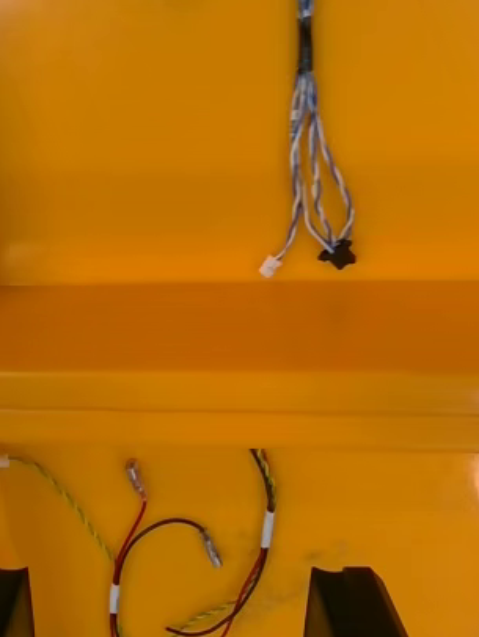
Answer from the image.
range pixel <446, 363> to pixel <318, 44> (inches):
4.7
range offset pixel <318, 250> behind pixel <318, 44> (inches):
1.4
distance from camera to pixel <446, 363> (inches):
8.3
sensor-to-pixel <429, 316> distance (inches):
9.3
